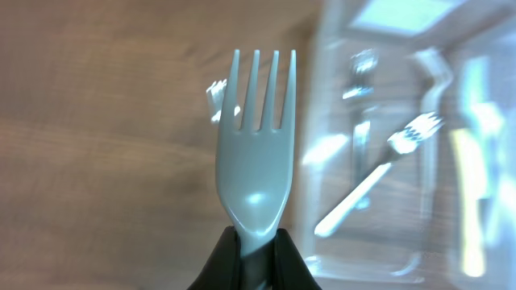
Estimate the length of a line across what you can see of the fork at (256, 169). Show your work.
Real size ≈ 2.7 cm
Edge pixels: (216, 168), (292, 170)
Size in pixels = sqrt((292 - 216)^2 + (170 - 168)^2) = 76 px
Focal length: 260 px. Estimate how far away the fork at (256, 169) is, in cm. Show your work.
Distance from the camera = focal length * real size / size in pixels = 260 * 2.7 / 76 = 9.2 cm
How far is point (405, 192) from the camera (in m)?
0.32
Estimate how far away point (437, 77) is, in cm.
32.4
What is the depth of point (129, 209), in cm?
29.4
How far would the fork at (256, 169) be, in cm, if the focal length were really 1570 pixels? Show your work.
Distance from the camera = focal length * real size / size in pixels = 1570 * 2.7 / 76 = 55.8 cm
